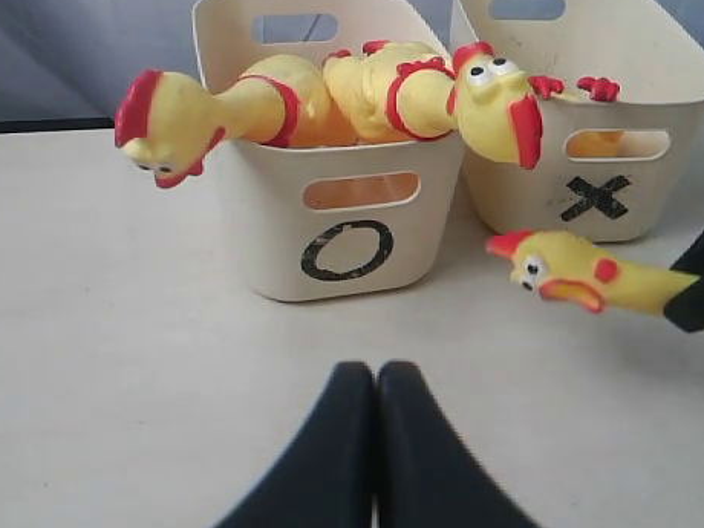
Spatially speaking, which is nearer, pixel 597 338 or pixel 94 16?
pixel 597 338

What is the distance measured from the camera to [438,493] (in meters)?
0.081

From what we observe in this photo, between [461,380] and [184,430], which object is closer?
[184,430]

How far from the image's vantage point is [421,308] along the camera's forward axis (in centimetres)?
55.5

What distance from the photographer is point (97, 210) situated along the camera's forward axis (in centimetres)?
61.3

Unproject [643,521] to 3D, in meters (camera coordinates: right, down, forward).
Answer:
(0.168, 0.147, 0.445)

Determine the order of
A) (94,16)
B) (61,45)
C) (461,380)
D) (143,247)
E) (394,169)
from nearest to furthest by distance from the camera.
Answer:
(394,169), (461,380), (143,247), (94,16), (61,45)

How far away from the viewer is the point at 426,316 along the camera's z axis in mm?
550

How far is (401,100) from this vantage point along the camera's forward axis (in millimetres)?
438

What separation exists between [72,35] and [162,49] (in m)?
0.104

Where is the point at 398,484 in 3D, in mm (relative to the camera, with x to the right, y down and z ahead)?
(5, 24, 86)

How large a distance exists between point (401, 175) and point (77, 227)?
0.872 feet

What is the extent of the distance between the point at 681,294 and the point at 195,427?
289mm

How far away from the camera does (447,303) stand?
56.1cm

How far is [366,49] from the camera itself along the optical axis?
0.634 m

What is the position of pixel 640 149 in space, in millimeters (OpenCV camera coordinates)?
(224, -89, 578)

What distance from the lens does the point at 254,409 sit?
1.587 feet

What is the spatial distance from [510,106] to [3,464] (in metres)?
0.347

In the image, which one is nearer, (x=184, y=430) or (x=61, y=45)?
(x=184, y=430)

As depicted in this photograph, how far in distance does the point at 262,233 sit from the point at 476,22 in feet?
1.140

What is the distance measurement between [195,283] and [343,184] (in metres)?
0.142

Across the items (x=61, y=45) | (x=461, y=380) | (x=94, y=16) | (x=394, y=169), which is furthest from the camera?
(x=61, y=45)

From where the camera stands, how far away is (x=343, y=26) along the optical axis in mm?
649
